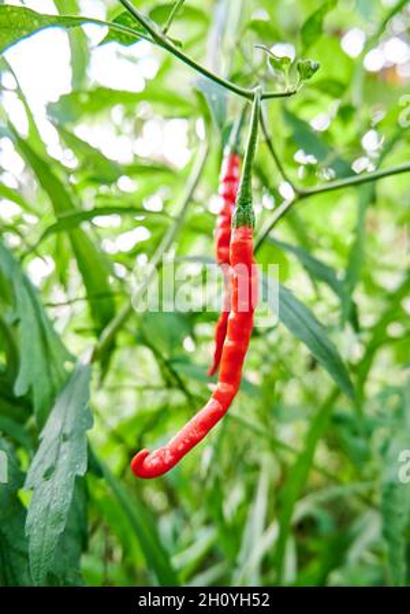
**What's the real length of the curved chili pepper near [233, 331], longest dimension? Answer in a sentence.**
Lengthwise, the curved chili pepper near [233, 331] comes in at around 0.135 m.

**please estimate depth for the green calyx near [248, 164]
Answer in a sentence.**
Relative to the camera, the green calyx near [248, 164] sits at a depth of 0.387 m.

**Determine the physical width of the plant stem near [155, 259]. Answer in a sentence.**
In reality, the plant stem near [155, 259] is 0.004 m wide.

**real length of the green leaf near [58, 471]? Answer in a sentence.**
A ruler laid along the green leaf near [58, 471] would read about 0.084 m.

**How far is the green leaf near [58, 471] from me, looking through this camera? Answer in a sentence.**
The camera depth at the green leaf near [58, 471] is 0.433 m.

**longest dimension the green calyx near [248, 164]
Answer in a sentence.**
In real life, the green calyx near [248, 164] is about 0.048 m long.

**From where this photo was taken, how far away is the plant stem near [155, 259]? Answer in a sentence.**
The plant stem near [155, 259] lies at roughly 0.585 m from the camera.

